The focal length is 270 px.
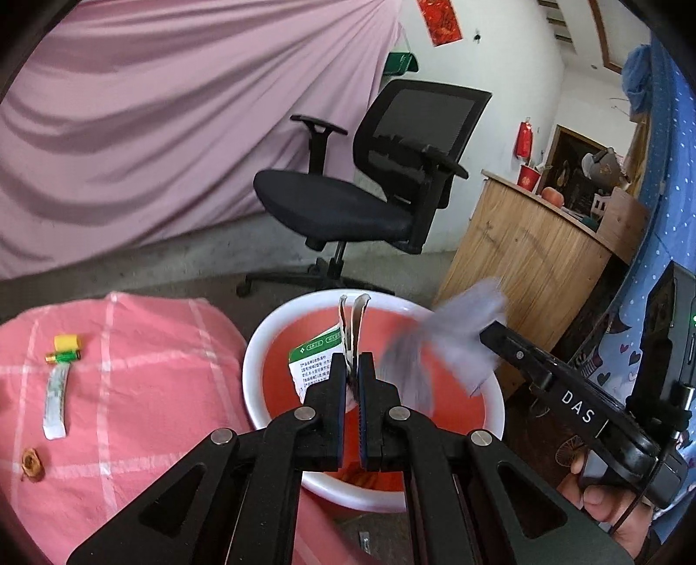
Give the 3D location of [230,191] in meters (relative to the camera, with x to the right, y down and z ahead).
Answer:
(-0.414, -0.354, 0.819)

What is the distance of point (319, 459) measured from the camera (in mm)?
64

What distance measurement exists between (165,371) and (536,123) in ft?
11.062

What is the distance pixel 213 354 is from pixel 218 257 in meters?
0.934

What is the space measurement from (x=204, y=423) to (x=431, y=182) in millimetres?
579

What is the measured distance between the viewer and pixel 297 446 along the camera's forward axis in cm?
6.6

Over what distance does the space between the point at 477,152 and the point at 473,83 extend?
55.7 centimetres

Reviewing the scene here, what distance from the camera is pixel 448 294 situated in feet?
2.476

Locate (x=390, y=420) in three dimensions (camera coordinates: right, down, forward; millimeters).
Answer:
(13, 39, 74)

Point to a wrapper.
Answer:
[55, 400]

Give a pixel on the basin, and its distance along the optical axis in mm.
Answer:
(261,348), 243 mm

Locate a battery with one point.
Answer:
[63, 357]

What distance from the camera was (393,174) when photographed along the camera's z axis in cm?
84.4

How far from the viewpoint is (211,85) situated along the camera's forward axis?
560mm

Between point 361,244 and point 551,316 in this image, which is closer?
point 551,316

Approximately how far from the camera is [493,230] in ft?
2.015

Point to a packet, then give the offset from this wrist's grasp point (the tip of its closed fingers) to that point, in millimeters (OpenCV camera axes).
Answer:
(316, 361), offset (-18, 3, 12)

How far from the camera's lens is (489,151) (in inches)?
67.03

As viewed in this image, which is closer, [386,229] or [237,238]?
[386,229]

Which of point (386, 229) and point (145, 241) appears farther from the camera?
point (145, 241)

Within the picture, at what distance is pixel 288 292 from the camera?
109.9 centimetres
